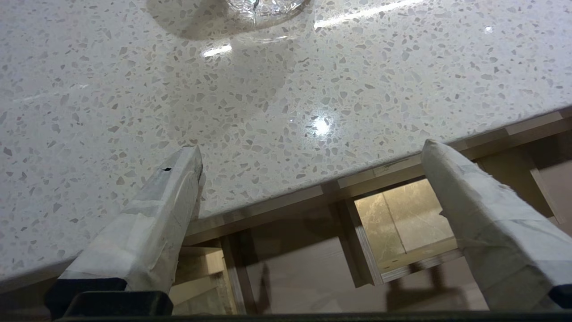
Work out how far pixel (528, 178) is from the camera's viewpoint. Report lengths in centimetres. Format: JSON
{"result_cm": 61.7}
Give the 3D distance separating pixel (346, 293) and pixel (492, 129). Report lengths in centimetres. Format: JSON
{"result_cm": 59.6}
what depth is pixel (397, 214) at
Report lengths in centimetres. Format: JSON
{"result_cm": 73.2}
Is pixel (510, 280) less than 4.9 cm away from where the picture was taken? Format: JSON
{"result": false}
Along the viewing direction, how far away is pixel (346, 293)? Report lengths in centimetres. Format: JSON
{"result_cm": 65.6}
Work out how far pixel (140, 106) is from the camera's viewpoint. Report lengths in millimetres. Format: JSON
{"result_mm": 160}
